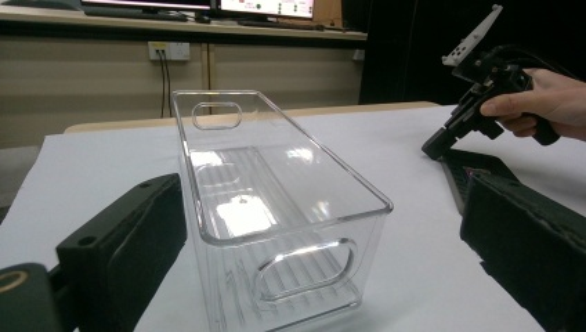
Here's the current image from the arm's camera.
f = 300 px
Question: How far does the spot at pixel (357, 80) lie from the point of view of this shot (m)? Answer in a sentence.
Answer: Measured from the camera, the spot at pixel (357, 80) is 2.031 m away.

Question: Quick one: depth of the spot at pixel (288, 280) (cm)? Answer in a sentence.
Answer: Along the camera's viewing axis, the spot at pixel (288, 280) is 19.9 cm out.

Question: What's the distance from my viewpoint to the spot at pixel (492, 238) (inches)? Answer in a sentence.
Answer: From the viewpoint of this photo, the spot at pixel (492, 238) is 3.1 in away.

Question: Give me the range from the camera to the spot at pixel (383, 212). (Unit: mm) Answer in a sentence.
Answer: Measured from the camera, the spot at pixel (383, 212) is 153 mm away.

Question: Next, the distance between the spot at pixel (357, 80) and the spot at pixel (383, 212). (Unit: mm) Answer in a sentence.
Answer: The actual distance between the spot at pixel (357, 80) and the spot at pixel (383, 212) is close to 2009 mm.

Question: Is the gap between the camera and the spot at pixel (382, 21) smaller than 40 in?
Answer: No.

